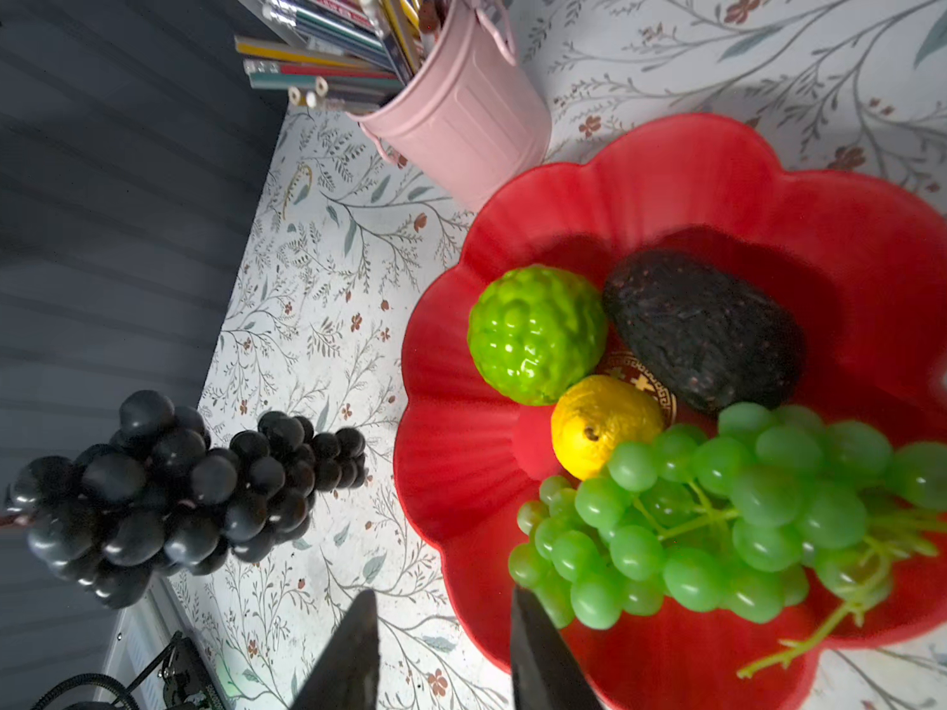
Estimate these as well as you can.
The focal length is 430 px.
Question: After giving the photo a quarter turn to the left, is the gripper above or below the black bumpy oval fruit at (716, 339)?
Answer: below

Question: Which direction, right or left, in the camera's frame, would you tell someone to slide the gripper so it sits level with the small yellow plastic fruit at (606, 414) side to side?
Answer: right

